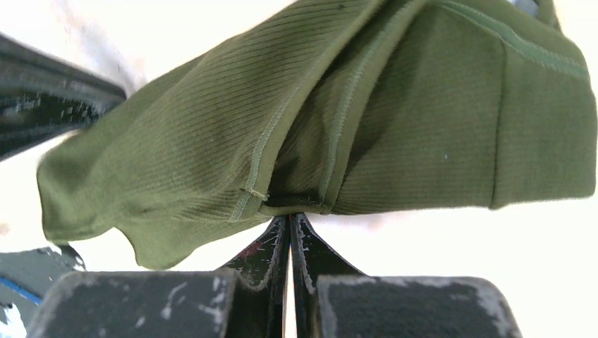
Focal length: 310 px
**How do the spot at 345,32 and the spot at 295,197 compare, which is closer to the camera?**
The spot at 345,32

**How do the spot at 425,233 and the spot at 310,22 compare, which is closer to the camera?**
The spot at 310,22

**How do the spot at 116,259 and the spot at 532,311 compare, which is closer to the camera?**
The spot at 532,311

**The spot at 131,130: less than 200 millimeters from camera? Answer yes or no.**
Yes

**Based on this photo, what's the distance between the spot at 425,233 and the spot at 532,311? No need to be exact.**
~58 millimeters

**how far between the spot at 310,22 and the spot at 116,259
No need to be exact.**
~195 millimeters

